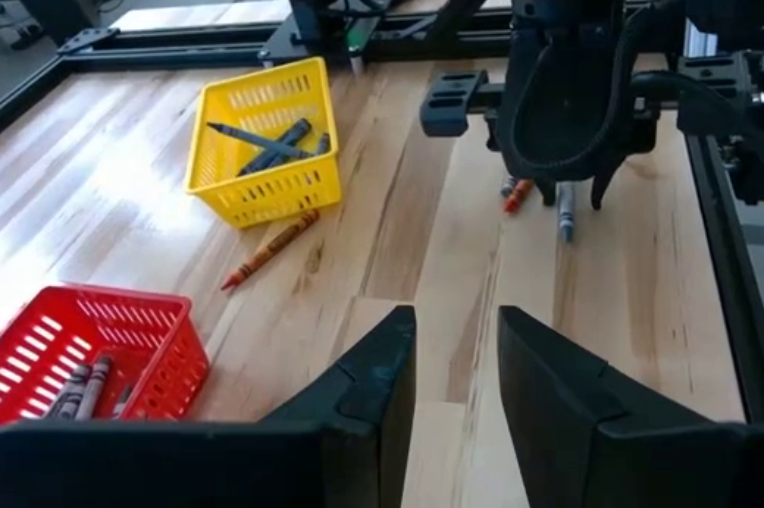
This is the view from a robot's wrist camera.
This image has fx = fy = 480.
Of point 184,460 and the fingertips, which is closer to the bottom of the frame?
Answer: point 184,460
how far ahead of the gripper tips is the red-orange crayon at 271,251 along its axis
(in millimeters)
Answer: 239
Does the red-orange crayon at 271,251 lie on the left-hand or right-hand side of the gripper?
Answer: left
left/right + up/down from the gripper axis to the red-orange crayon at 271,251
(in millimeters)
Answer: left 121, down 70
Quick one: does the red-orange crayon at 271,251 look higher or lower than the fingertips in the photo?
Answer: higher
